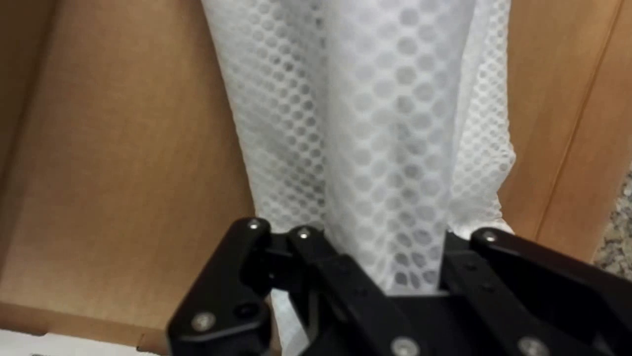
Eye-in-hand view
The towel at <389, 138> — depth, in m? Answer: 0.102m
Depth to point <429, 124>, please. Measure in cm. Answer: 10.1cm
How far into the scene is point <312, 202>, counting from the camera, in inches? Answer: 6.7in
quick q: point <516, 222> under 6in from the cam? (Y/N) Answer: N
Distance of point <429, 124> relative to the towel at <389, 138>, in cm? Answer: 1.2cm
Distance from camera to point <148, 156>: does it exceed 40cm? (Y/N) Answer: N
